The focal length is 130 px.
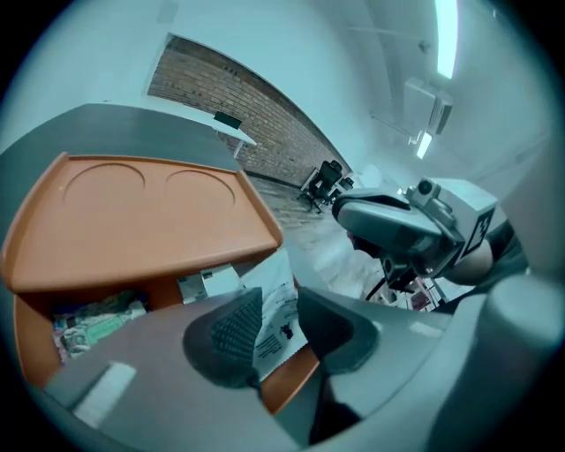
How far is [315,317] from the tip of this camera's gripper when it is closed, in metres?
0.038

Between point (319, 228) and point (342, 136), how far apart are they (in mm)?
2050

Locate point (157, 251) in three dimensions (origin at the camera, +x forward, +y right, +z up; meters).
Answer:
(0.067, -0.078, -0.017)

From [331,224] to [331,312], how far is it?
3.074 metres

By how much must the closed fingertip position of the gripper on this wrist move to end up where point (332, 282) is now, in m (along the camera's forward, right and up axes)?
(1.446, 0.668, -0.688)

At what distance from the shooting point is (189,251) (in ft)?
0.273

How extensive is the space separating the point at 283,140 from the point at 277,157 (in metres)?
0.318

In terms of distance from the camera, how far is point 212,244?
3.89 inches

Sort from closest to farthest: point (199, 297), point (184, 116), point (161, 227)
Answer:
point (161, 227) → point (199, 297) → point (184, 116)

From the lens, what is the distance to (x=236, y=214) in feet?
0.457

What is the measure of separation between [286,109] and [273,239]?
87.56 inches

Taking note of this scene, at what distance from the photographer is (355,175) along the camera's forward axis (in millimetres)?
4061

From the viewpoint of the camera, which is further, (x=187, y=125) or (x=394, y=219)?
(x=187, y=125)

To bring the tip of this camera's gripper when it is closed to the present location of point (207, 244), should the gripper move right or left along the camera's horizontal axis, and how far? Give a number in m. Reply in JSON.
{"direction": "left", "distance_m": 0.063}

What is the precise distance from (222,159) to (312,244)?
5.610 ft

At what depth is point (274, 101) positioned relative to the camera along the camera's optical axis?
140.6 cm

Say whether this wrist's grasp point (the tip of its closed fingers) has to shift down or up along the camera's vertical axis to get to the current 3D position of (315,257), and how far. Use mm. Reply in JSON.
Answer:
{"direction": "down", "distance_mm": 382}

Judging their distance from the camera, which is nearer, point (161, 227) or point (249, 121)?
point (161, 227)

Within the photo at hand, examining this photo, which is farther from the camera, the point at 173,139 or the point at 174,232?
the point at 173,139

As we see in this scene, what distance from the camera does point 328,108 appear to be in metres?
1.715

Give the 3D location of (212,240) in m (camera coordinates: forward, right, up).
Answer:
(0.101, -0.054, -0.013)

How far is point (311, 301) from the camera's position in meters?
0.082

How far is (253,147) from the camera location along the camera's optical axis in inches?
73.07

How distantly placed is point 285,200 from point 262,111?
4.763 ft

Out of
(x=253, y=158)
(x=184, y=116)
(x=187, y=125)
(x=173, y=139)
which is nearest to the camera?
(x=173, y=139)

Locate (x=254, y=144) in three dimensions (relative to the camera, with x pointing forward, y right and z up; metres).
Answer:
(0.968, -0.196, 0.646)

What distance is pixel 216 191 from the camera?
0.147 meters
